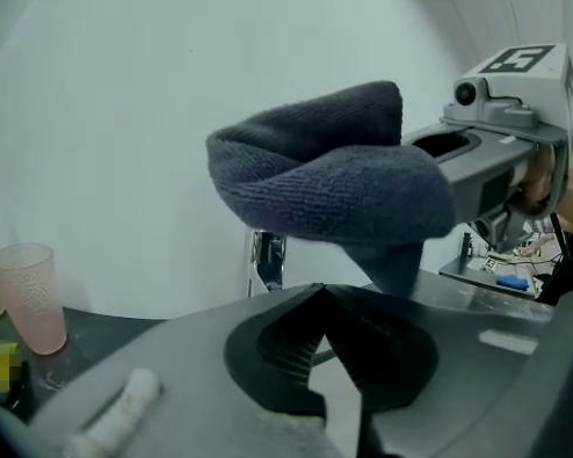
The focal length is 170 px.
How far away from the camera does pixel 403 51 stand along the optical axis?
349 millimetres

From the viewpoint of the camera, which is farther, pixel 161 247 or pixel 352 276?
pixel 352 276

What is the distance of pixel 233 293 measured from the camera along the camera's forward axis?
273 mm

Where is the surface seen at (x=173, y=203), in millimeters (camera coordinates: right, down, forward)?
(-149, -29, 215)

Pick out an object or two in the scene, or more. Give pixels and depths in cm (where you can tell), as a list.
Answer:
- dark blue cloth [329, 180]
- faucet [266, 260]: 20.1 cm

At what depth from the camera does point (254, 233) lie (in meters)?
0.201

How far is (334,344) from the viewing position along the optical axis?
0.264 ft

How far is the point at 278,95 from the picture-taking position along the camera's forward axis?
238 millimetres

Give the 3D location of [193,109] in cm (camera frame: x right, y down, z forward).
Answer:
(-13.3, -15.4, 19.6)

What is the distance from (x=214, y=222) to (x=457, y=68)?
6.855 ft

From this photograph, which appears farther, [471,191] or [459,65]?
[459,65]

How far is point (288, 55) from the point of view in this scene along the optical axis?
22.2cm

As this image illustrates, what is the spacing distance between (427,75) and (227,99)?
90.2 centimetres

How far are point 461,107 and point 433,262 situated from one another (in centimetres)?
75.8

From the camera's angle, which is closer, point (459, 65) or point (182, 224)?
point (182, 224)

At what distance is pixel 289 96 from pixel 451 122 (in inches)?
9.76

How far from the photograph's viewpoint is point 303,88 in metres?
0.251

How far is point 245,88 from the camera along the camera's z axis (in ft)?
0.704
